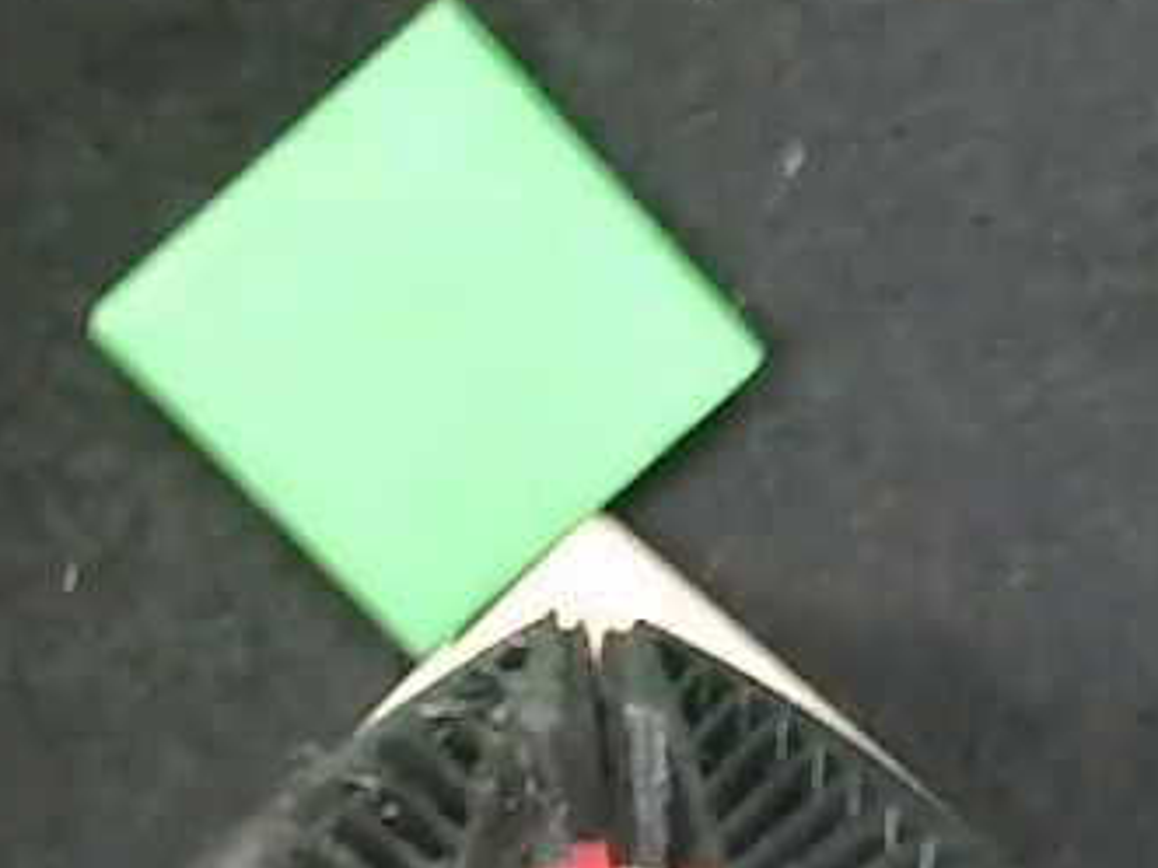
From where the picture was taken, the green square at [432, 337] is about 124 mm away.
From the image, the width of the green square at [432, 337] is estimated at 38 mm.
